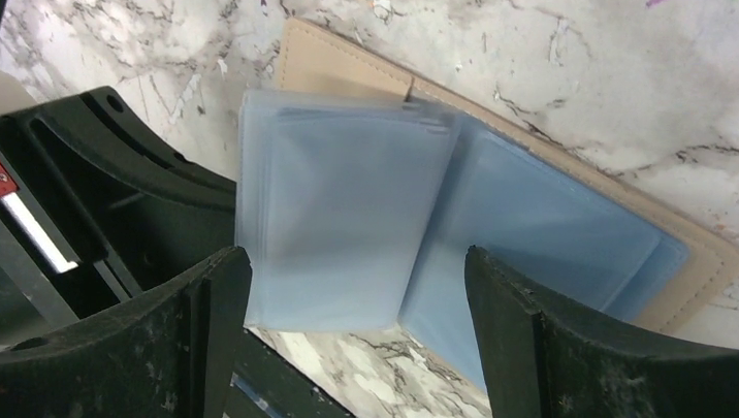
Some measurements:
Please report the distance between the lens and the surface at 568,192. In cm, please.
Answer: approximately 12.7 cm
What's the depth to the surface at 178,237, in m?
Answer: approximately 0.166 m
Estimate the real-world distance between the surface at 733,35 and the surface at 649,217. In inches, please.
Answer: approximately 1.8 in
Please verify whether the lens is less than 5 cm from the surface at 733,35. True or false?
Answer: false
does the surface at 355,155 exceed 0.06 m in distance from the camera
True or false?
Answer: true
